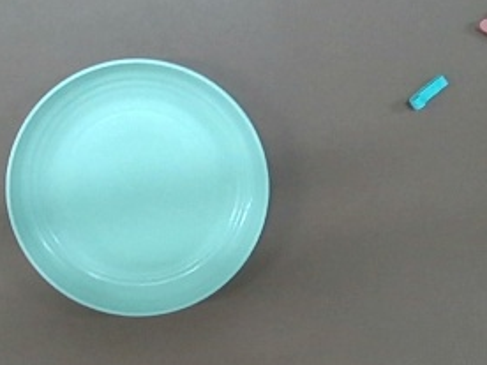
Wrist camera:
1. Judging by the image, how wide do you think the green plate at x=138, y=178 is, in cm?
19.6 centimeters
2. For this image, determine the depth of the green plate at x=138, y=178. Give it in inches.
20.9 inches
